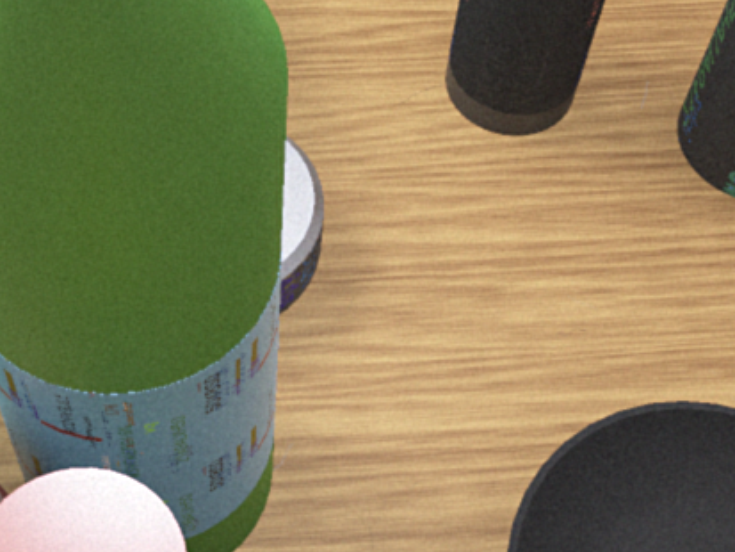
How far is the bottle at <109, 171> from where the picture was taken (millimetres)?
296mm
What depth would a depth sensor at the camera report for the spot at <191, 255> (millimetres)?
324mm
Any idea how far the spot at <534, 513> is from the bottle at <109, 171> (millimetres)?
255mm
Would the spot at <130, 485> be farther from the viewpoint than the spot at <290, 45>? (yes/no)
No
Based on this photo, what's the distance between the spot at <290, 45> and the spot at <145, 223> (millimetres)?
335mm
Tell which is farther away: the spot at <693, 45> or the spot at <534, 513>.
The spot at <693, 45>
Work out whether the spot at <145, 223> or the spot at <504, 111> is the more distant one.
The spot at <504, 111>
